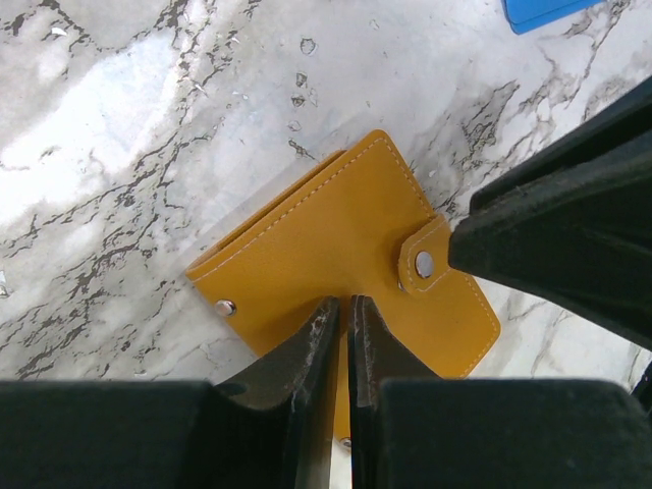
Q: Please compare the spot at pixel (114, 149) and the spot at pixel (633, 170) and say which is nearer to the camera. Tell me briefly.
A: Should be the spot at pixel (633, 170).
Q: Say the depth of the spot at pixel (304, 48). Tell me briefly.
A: Roughly 15.4 cm from the viewpoint.
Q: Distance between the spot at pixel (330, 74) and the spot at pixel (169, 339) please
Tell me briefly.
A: Best guess: 10.6 cm.
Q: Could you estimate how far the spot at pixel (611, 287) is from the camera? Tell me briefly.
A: Approximately 10.0 cm.
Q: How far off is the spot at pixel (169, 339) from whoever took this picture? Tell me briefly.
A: 14.7 cm.
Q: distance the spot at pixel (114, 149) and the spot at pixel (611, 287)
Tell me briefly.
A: That's roughly 14.1 cm.
